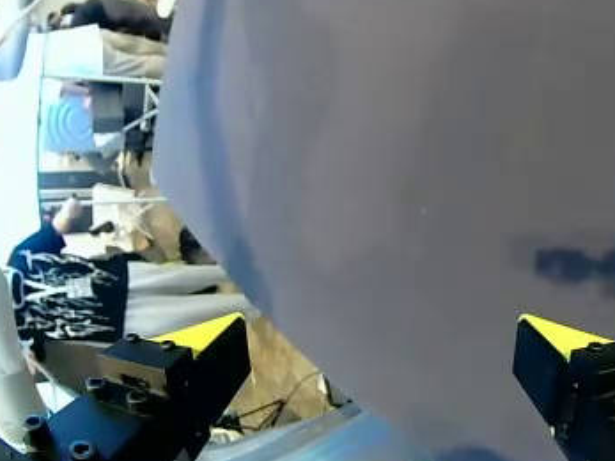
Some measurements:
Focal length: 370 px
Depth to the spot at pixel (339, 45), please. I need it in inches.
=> 14.2
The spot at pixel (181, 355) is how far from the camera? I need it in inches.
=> 3.3
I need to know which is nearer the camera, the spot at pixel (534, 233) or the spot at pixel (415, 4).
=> spot at pixel (534, 233)
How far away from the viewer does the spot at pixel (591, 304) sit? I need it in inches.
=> 7.8
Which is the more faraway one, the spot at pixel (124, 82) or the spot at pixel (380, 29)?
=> spot at pixel (124, 82)
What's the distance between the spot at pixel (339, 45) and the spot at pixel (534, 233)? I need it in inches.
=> 10.8
